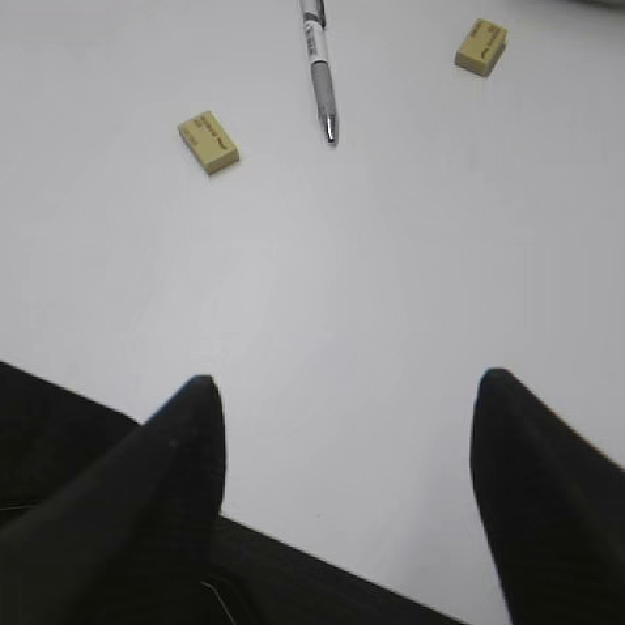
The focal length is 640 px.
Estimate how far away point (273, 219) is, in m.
0.36
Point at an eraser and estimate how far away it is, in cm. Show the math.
Location: (204, 135)
Endpoints: (192, 118), (225, 166)
Apparent size = sqrt((225 - 192)^2 + (166 - 118)^2) = 58 px
Actual size: about 3.4 cm
Depth = focal length * actual size / apparent size = 640 * 3.4 / 58 = 37.5 cm
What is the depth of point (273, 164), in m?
0.37
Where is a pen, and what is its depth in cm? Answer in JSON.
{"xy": [326, 122], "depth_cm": 37.6}
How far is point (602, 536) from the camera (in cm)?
7.0
